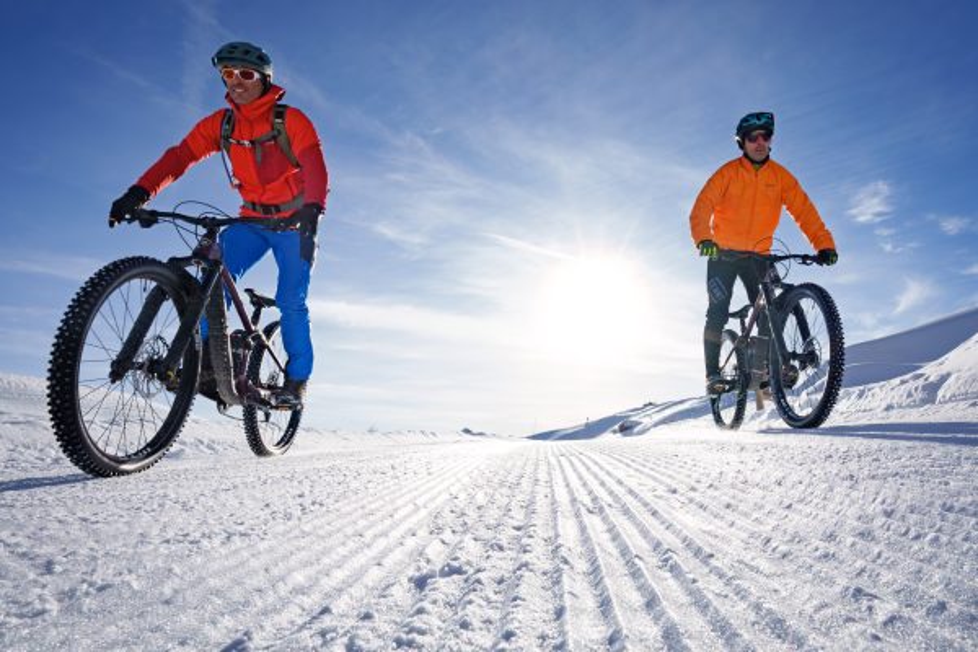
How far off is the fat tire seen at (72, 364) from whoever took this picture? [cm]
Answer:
About 198.6 cm
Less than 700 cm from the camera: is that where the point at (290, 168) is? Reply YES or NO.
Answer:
YES
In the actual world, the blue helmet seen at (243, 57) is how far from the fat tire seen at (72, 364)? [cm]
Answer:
About 155.7 cm
